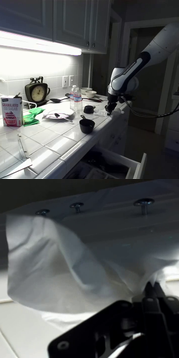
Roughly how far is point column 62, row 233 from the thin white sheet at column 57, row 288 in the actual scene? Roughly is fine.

About 49 millimeters, straight-line.

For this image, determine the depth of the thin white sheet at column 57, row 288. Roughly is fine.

Roughly 170 millimeters from the viewpoint.

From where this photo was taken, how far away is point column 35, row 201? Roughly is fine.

1061 millimeters or so.

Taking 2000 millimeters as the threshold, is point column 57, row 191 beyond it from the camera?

no

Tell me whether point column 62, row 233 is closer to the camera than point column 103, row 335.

no

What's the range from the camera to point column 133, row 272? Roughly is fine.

153 millimeters, roughly.

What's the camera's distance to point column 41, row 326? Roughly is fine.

Close to 212 millimeters.

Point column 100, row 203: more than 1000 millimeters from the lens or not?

no

